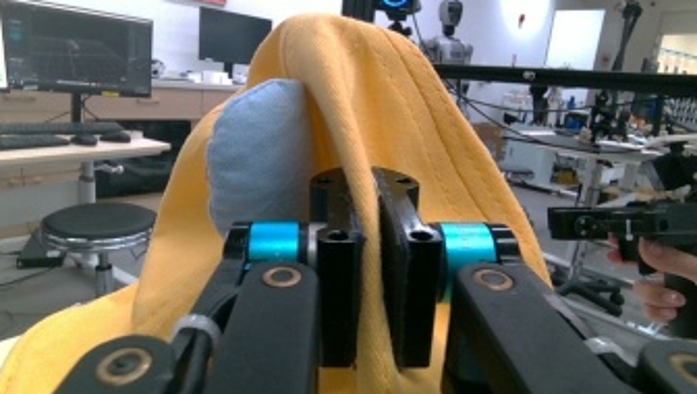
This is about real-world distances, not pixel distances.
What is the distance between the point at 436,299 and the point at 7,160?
1.532m

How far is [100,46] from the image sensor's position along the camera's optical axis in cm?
172.3

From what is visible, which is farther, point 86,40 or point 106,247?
point 86,40

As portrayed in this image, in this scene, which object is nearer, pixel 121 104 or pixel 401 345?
pixel 401 345

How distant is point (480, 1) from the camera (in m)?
5.165

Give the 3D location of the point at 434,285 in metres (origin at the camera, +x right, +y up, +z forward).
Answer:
(0.015, -0.016, 0.083)

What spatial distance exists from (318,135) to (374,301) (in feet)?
0.163

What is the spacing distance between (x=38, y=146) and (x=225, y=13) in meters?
2.219

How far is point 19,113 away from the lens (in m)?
2.060

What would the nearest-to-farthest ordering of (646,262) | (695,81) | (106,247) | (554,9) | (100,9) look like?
(646,262) → (695,81) → (106,247) → (100,9) → (554,9)

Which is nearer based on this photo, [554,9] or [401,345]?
[401,345]

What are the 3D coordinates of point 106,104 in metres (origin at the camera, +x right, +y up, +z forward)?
(-1.364, 0.521, 2.436)

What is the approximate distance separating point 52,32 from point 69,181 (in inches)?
24.54

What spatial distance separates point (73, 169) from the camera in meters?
1.951

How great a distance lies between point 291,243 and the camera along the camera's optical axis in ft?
0.273

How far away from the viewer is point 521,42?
222.84 inches

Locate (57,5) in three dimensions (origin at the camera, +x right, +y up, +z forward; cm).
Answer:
(-109.0, 71.8, 158.8)

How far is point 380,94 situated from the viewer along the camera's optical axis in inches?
5.28

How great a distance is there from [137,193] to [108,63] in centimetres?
123.0

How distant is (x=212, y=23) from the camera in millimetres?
3227

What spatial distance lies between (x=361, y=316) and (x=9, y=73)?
195.0cm

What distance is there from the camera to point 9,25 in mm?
1495

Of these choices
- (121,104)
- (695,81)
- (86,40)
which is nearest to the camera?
(695,81)
